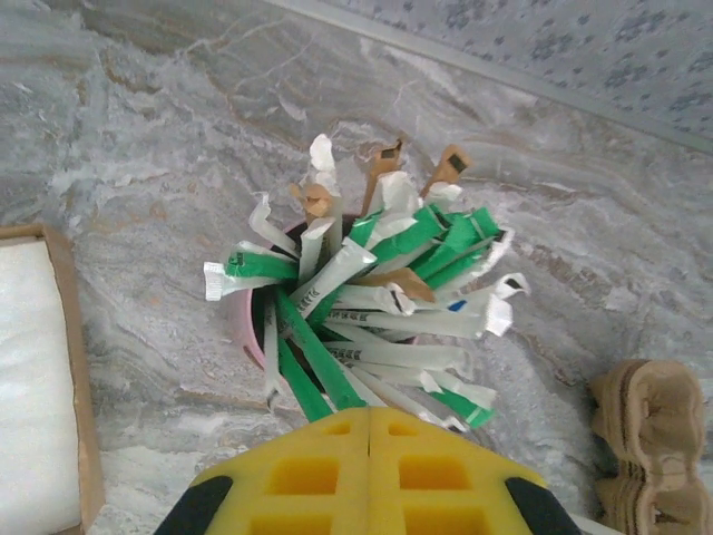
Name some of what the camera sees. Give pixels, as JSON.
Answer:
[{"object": "green stick packet", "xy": [318, 362]}]

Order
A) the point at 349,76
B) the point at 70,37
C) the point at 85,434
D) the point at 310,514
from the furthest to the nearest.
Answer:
the point at 349,76
the point at 70,37
the point at 85,434
the point at 310,514

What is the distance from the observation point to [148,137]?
0.37 m

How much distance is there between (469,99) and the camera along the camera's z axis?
493mm

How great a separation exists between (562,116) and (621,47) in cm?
9.1

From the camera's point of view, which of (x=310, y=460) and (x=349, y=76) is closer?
(x=310, y=460)

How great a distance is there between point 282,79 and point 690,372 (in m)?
0.51

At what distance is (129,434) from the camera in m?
0.34

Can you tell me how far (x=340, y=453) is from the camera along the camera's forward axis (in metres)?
0.07

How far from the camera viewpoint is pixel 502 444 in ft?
1.46

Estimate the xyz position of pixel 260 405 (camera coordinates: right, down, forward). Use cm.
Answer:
(-8.7, 11.6, 37.1)

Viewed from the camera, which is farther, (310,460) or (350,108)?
(350,108)

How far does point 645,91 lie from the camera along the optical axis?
561mm

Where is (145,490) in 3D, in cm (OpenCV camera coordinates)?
(-16.7, 17.2, 33.4)

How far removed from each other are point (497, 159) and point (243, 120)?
27.9 centimetres

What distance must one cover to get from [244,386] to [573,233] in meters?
0.41

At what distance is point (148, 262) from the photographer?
35.7cm

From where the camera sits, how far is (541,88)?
0.54m
